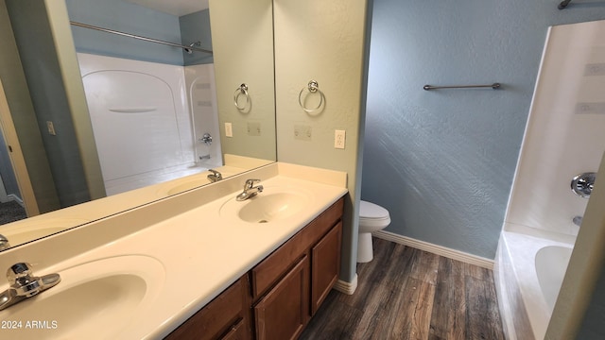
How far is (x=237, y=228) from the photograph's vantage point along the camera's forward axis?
1.06 meters

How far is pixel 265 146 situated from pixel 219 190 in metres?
0.53

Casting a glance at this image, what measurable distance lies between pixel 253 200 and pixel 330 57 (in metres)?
0.98

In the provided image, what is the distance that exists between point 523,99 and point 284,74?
169 centimetres

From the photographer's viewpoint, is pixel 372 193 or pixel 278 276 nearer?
pixel 278 276

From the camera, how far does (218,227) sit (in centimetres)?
107

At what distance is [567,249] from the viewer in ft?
5.66

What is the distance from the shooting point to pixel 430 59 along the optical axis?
2004 millimetres

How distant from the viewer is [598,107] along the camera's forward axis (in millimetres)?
1521

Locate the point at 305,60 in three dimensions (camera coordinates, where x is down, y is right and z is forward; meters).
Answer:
(-0.71, 0.02, 1.60)

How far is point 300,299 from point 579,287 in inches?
40.9

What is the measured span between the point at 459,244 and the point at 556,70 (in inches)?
57.2

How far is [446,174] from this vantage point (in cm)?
211

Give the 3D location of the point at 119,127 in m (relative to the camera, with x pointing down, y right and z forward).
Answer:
(-0.17, -0.74, 1.00)

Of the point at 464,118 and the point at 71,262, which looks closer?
the point at 71,262

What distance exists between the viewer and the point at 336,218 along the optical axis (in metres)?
1.58

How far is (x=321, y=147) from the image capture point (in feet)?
5.46

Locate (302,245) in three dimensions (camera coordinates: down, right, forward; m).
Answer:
(0.37, 0.00, 1.21)

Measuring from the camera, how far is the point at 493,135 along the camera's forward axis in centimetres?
188

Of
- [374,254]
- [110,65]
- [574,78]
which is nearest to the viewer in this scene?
[110,65]

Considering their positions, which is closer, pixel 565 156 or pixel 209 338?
pixel 209 338

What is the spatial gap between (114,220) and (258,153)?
97 cm

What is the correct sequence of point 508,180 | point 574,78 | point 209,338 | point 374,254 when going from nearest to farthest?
point 209,338, point 574,78, point 508,180, point 374,254
